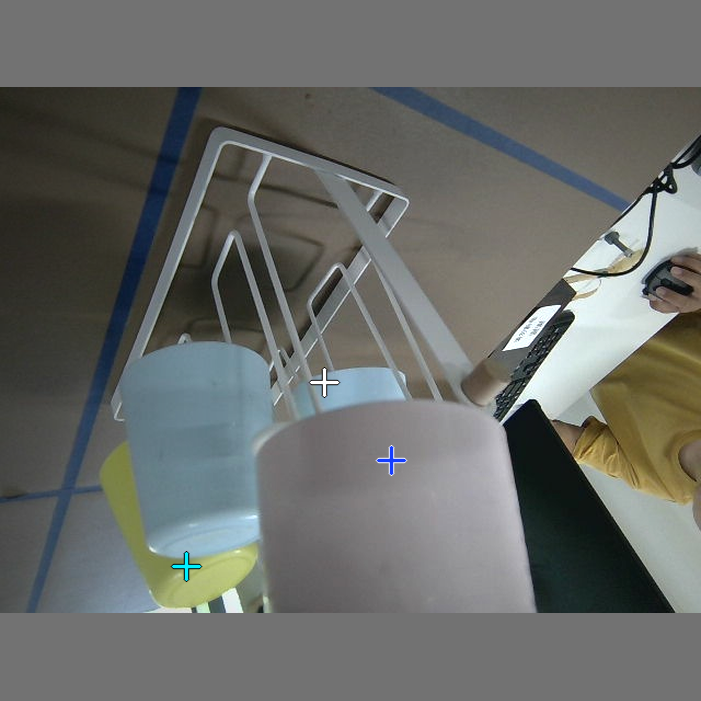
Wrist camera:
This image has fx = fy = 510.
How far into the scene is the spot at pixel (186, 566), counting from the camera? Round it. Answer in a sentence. The distance from the camera to the spot at pixel (186, 566) is 24 cm.
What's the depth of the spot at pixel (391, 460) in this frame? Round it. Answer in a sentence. The picture puts the spot at pixel (391, 460) at a depth of 11 cm.
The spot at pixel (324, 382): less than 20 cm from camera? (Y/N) N
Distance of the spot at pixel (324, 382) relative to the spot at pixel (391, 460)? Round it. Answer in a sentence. A straight line from the spot at pixel (391, 460) to the spot at pixel (324, 382) would be 19 cm long.
